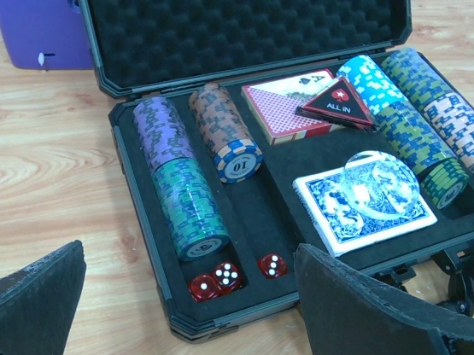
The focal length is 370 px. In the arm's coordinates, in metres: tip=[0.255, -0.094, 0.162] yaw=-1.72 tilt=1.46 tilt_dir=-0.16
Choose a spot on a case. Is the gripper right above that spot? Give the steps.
Case: at (169, 44)
Spot straight below the gripper: (183, 321)
Error right in the picture: about -0.018 m
Error up in the picture: about 0.250 m
Picture right, in the arm's axes = (cos(yaw), sin(yaw)) = (cos(-1.72), sin(-1.72)) = (-0.149, -0.989)
Picture up, in the arm's axes = (-sin(yaw), cos(yaw)) = (0.989, -0.149)
Move = error right * picture right + error up * picture up = -0.018 * (-0.149, -0.989) + 0.250 * (0.989, -0.149) = (0.250, -0.019) m
Target = tip + move = (0.255, -0.094) + (0.250, -0.019) = (0.505, -0.113) m
Length of the move = sqrt(0.250^2 + (-0.019)^2) = 0.251 m
Lined up (within 0.02 m)? 0.251 >= 0.02, so no
